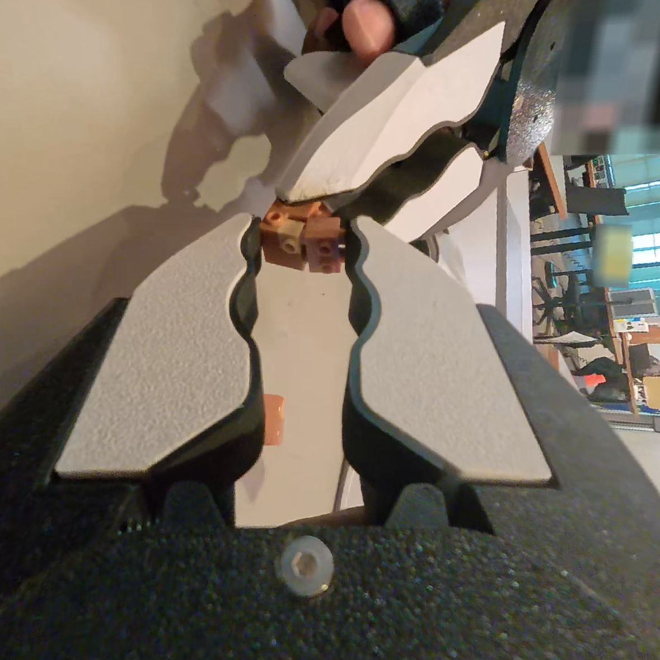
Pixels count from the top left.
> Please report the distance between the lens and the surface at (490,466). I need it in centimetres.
7.0 cm
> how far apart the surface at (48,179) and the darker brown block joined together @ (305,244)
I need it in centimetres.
7.9 cm
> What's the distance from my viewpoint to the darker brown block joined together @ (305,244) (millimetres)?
128 mm
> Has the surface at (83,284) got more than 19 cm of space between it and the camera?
no
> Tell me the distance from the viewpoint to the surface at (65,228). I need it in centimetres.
12.8 cm
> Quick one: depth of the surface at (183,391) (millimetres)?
76 mm
